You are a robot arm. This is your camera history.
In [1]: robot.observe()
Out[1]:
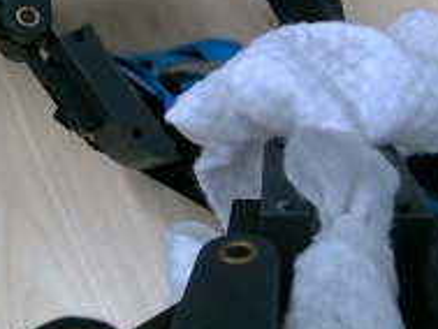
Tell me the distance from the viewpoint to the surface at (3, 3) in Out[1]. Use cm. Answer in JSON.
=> {"estimate_cm": 12.0}
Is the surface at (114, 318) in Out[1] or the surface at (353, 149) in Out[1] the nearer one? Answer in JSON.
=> {"estimate": "surface at (353, 149) in Out[1]"}
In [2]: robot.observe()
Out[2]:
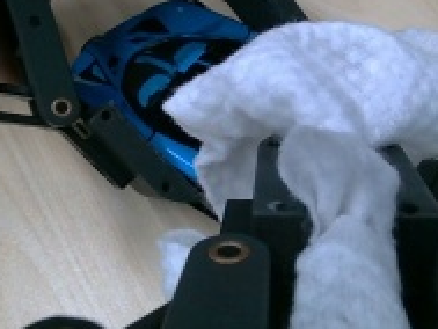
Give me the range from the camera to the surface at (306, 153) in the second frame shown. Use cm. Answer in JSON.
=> {"estimate_cm": 8.7}
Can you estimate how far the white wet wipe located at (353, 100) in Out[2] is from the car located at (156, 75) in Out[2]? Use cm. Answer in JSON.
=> {"estimate_cm": 9.5}
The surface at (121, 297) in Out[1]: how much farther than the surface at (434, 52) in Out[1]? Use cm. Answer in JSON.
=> {"estimate_cm": 6.3}
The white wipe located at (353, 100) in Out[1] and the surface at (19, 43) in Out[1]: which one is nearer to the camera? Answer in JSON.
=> {"estimate": "white wipe located at (353, 100) in Out[1]"}
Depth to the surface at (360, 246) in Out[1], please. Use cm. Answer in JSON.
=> {"estimate_cm": 7.1}
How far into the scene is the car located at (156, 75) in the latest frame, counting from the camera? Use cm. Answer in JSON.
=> {"estimate_cm": 17.4}
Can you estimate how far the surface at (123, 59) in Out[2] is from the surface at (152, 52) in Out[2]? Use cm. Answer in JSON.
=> {"estimate_cm": 1.0}
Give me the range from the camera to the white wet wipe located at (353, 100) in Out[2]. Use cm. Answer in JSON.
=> {"estimate_cm": 9.2}
